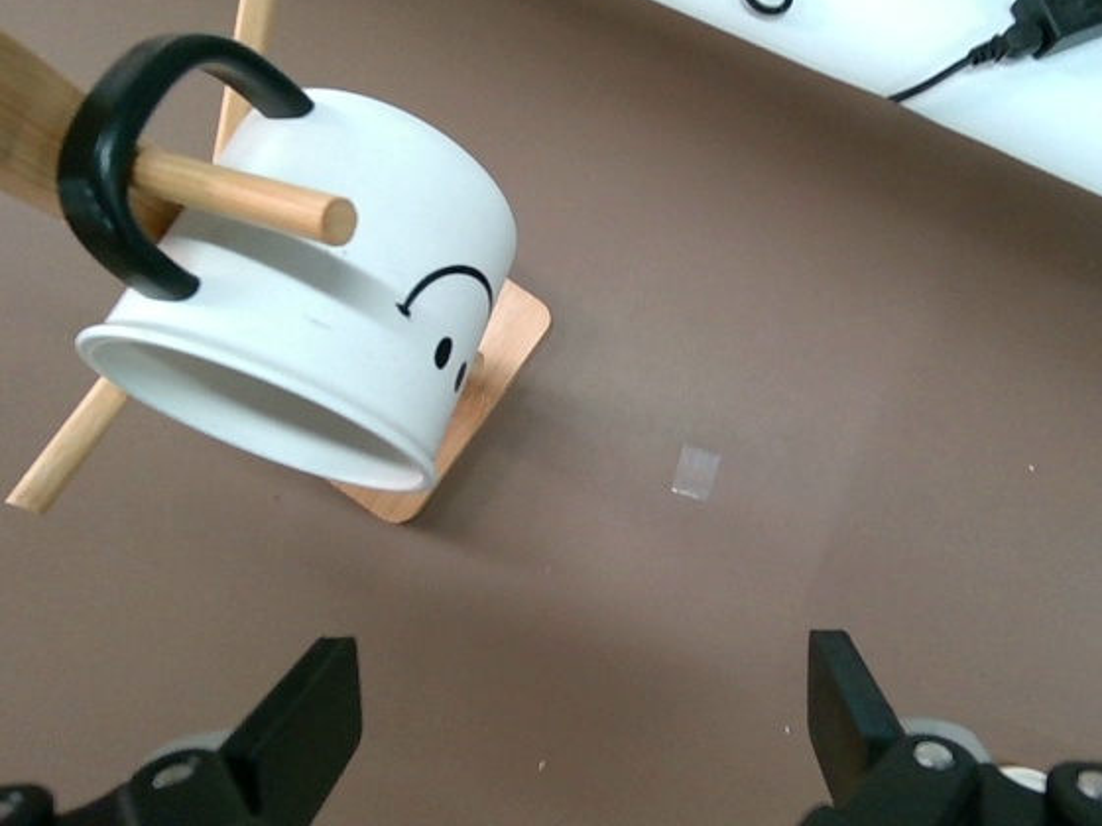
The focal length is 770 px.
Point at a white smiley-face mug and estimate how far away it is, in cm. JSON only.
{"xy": [311, 354], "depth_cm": 17.3}
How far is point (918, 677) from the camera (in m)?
0.461
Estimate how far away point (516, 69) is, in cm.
50.3
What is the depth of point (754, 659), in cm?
45.6
